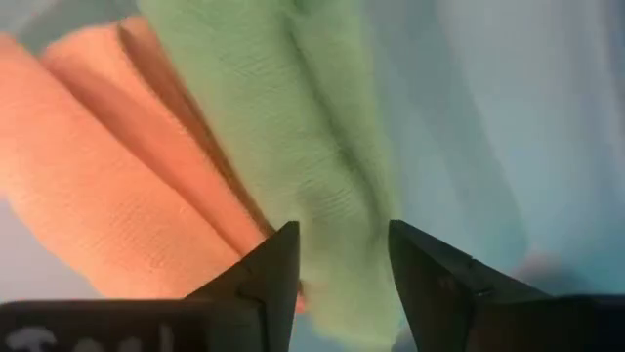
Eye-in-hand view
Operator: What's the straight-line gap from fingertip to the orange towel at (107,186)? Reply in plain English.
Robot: Straight-line range from the fingertips to the orange towel at (107,186): 3.2 inches.
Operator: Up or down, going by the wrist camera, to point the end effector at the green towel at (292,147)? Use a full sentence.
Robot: As shown by the wrist cam, the gripper reaches the green towel at (292,147) in aim by moving up.
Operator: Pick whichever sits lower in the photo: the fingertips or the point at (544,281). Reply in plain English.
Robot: The point at (544,281) is lower in the photo.
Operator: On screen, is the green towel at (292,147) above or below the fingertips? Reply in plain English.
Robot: The green towel at (292,147) appears above the fingertips in the 2D image.
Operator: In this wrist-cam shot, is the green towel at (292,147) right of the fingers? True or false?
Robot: false
